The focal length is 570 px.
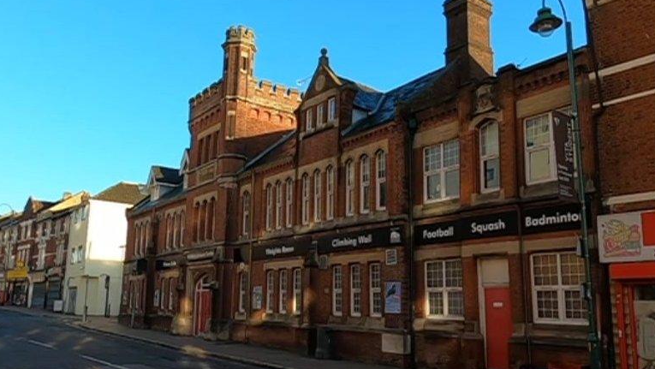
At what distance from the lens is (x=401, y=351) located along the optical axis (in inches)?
733

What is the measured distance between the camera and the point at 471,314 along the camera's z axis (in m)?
16.9

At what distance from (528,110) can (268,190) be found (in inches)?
581

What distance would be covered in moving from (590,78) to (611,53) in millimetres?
745

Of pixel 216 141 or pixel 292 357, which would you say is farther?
pixel 216 141

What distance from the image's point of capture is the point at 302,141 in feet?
85.6

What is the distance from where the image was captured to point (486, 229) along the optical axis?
1675 cm

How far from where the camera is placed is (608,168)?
14.0 metres

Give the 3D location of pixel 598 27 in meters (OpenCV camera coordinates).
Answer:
(6.95, -4.01, 14.75)

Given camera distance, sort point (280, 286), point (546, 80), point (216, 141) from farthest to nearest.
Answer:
point (216, 141) > point (280, 286) > point (546, 80)

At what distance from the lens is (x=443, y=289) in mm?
18428

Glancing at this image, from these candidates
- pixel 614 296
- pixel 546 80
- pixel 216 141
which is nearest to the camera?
pixel 614 296

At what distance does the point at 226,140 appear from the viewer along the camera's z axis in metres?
32.1

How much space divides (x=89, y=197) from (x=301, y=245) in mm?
38118

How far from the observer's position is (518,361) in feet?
49.6

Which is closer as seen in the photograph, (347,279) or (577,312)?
(577,312)

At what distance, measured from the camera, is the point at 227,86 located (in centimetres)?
3313

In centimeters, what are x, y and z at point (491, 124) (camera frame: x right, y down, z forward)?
(507, -185, 1778)

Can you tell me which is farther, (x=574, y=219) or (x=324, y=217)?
(x=324, y=217)

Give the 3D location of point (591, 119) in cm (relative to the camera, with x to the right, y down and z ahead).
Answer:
(668, -164, 1452)

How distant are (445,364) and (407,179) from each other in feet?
20.8

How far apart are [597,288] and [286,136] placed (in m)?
21.8

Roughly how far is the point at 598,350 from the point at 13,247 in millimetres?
75869
